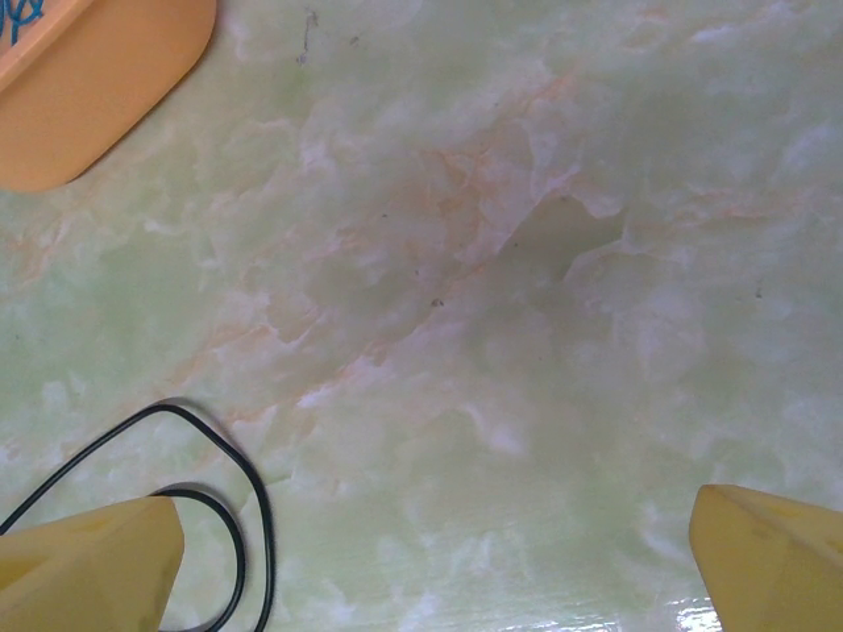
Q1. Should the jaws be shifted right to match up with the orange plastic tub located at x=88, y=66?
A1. no

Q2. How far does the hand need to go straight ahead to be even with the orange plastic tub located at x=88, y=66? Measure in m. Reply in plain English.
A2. In the pointing direction, the distance still to close between the jaws and the orange plastic tub located at x=88, y=66 is 0.143 meters.

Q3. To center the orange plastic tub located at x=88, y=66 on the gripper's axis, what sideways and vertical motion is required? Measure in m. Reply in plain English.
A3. The in-plane displacement from the gripper axis to the orange plastic tub located at x=88, y=66 amounts to 0.128 meters to the left and 0.078 meters up.

